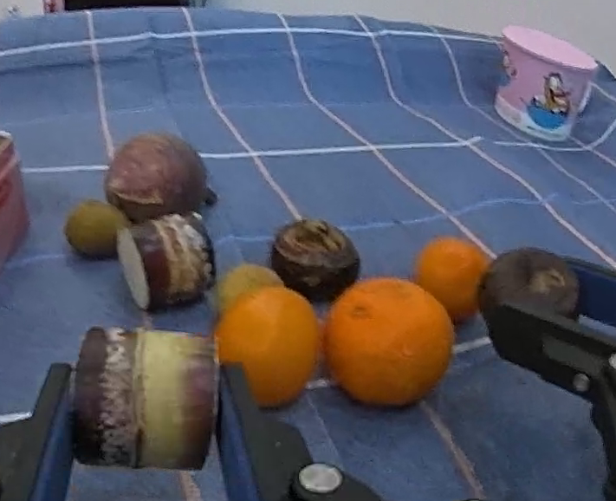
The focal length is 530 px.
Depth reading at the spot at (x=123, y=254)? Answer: 201 millimeters
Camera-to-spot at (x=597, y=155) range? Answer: 462 millimeters
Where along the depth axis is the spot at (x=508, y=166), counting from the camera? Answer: 372 millimeters
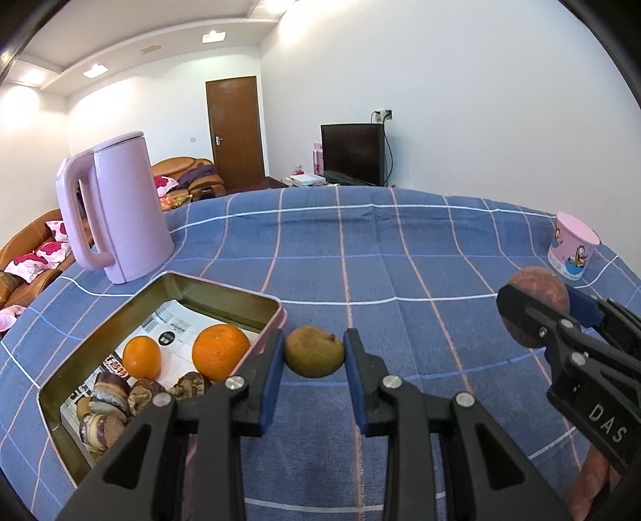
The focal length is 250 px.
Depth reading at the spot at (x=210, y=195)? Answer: 2842 millimeters
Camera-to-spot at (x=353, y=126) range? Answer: 1490 millimeters
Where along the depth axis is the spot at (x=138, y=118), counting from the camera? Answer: 2541 millimeters
